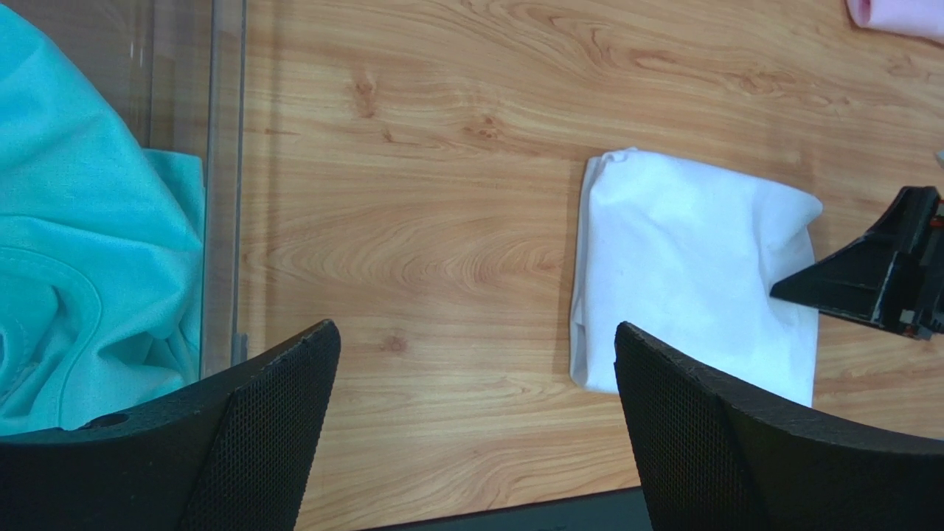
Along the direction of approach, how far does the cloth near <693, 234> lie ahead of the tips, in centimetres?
about 19.1 centimetres
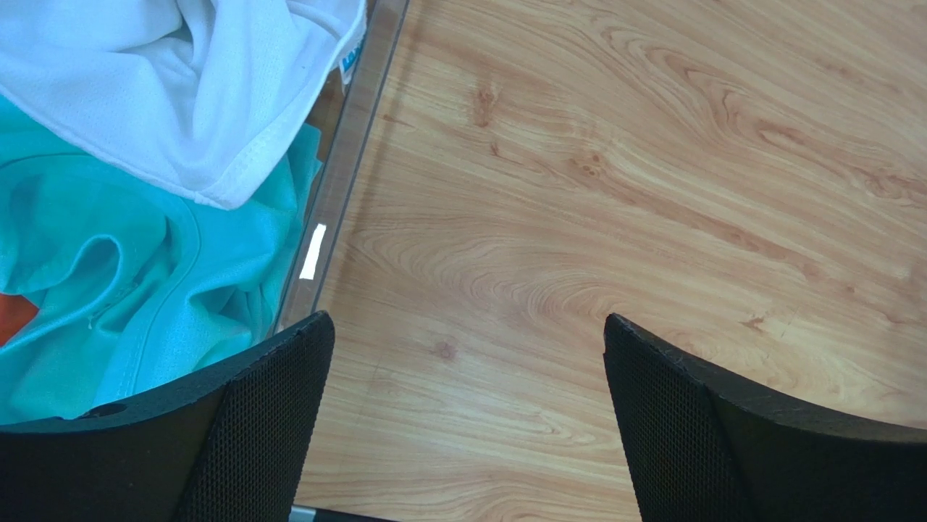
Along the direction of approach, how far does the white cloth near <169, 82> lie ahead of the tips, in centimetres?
about 9.3 centimetres
